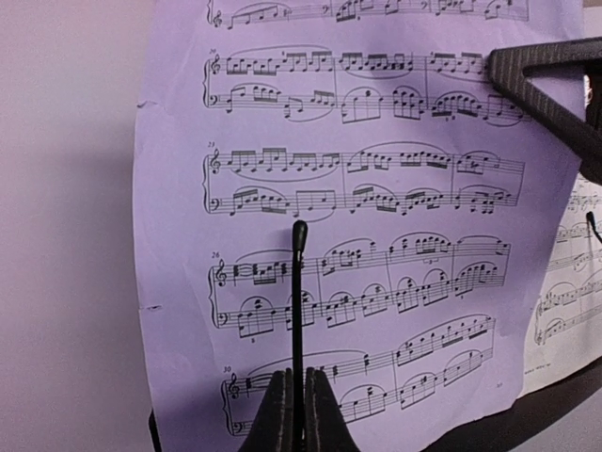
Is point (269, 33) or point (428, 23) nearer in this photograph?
point (428, 23)

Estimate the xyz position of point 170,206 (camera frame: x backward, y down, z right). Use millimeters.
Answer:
(-125, -6, -52)

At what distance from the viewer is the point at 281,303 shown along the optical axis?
0.428ft

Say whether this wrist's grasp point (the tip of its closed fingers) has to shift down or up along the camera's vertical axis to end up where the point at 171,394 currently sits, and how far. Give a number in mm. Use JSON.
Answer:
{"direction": "down", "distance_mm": 23}

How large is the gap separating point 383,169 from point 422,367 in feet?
0.326

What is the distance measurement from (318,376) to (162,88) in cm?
12.8

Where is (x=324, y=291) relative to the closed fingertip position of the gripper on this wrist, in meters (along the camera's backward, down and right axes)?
(-0.041, -0.022, 0.011)

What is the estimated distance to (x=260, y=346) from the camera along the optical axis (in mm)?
127

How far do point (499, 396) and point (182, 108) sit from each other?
23.3 cm

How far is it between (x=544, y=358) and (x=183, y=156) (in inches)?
9.73

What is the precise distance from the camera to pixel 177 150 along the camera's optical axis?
0.126 m

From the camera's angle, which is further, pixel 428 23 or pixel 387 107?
pixel 387 107

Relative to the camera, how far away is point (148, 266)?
123 mm

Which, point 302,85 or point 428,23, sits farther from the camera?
point 302,85

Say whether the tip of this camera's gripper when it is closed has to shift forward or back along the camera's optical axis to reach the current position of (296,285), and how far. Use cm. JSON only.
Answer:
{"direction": "forward", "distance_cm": 3.4}

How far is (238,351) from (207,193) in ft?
0.221

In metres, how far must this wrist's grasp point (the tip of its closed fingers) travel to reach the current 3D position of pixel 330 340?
0.041

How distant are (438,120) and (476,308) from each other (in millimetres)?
100

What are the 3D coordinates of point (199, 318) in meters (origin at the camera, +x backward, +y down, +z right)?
(-0.126, 0.041, -0.041)

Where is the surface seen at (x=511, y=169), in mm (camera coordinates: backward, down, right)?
(-124, -24, 98)

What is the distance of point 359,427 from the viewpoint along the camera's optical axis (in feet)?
0.433

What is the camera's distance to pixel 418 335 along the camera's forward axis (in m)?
0.141

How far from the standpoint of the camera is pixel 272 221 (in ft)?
0.438

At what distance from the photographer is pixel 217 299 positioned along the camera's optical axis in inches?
5.01

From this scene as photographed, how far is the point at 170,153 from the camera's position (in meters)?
0.125
